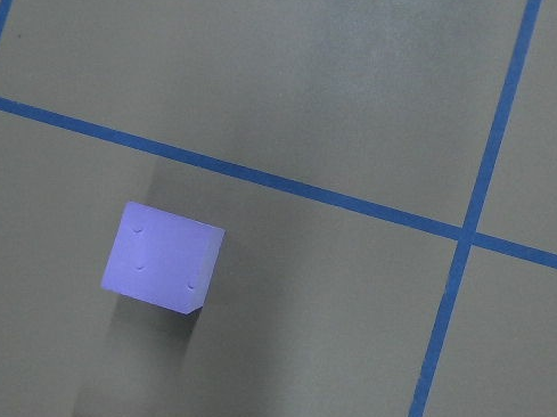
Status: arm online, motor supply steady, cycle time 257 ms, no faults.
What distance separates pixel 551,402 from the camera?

38.7 cm.

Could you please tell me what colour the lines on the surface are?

Blue

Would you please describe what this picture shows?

A purple block sits on a grey surface marked with crossing blue lines.

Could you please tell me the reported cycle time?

257 ms

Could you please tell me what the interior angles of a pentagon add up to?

The interior angles of a pentagon add up to 540 degrees.

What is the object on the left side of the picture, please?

A purple block

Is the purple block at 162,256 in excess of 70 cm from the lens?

Nope.

